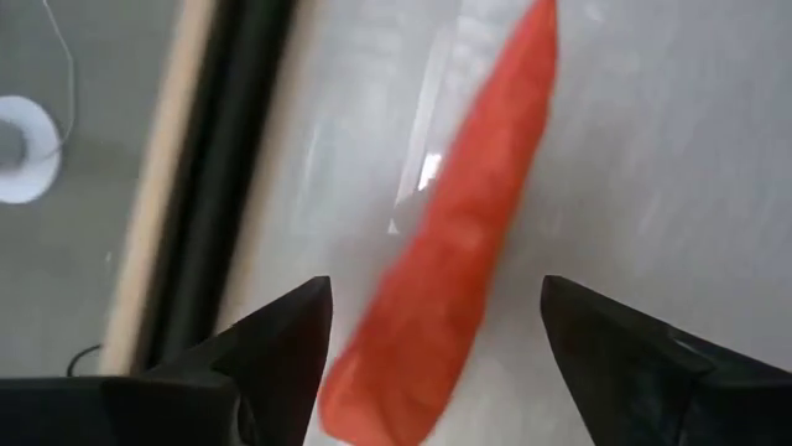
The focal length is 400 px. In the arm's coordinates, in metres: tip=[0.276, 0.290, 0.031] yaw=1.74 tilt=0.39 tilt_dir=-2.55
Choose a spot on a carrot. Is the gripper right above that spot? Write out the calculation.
Carrot: pixel (458, 236)
Spot straight below the gripper: (437, 294)
Offset right in the image ≈ 0.006 m
Offset up in the image ≈ 0.017 m
Image right, in the arm's axes = (cos(yaw), sin(yaw)) = (cos(1.74), sin(1.74)) = (-0.168, 0.986)
Image up, in the arm's axes = (-sin(yaw), cos(yaw)) = (-0.986, -0.168)
Move = offset right · image right + offset up · image up = 0.006 · (-0.168, 0.986) + 0.017 · (-0.986, -0.168) = (-0.018, 0.003) m
New position = tip + move = (0.276, 0.290) + (-0.018, 0.003) = (0.258, 0.293) m
Distance to move = √((-0.018)² + 0.003²) = 0.018 m
Lined up (within 0.02 m)? 0.018 < 0.02, so yes
